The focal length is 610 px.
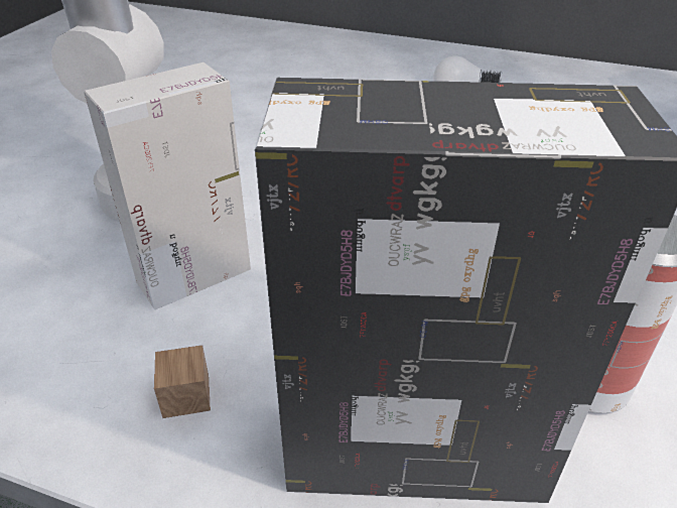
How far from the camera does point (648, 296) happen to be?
32.9cm

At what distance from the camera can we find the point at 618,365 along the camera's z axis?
365 millimetres

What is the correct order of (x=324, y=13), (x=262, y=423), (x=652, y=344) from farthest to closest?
(x=324, y=13)
(x=262, y=423)
(x=652, y=344)

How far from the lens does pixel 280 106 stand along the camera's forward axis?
9.29 inches

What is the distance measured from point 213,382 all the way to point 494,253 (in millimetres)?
250

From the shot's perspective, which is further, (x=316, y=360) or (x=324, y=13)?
(x=324, y=13)

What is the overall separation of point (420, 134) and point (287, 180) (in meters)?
0.051

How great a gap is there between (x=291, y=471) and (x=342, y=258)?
0.520 feet

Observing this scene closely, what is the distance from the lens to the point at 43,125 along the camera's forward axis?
706 mm

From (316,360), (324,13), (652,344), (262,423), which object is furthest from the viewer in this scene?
(324,13)

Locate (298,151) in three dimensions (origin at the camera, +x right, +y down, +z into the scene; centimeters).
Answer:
(-1.4, -3.6, 21.1)

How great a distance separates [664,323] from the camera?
1.138ft

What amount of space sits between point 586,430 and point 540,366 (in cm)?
14.5

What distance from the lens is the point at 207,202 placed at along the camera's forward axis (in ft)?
1.462

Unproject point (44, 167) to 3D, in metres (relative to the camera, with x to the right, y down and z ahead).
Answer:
(-0.306, -0.090, 0.634)

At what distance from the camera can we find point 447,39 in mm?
922

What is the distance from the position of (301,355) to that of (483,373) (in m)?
0.084

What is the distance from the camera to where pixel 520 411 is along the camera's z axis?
0.298 metres

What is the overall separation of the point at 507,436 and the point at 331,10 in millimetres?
807

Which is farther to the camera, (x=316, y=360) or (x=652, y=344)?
(x=652, y=344)

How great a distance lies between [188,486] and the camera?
0.358 meters

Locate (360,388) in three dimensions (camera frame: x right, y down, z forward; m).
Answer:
(0.010, 0.065, 0.292)
